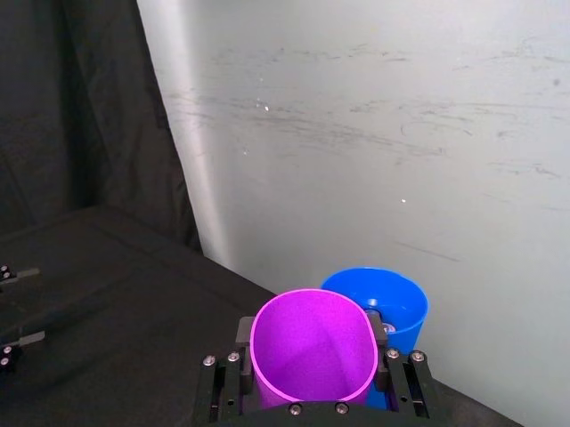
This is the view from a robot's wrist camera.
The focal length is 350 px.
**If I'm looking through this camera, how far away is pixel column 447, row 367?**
28.3 inches.

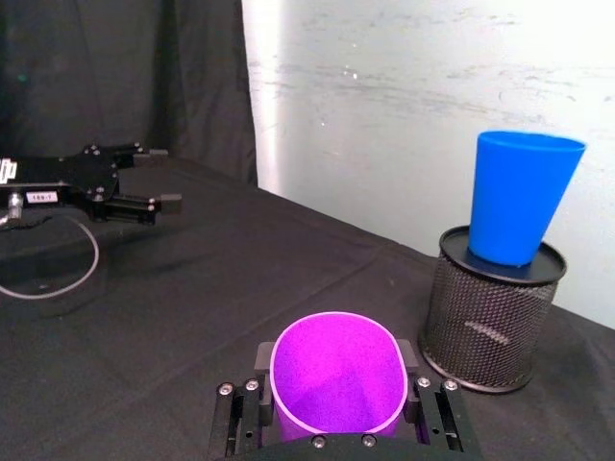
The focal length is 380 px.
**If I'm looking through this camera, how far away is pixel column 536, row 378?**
11.4 inches.

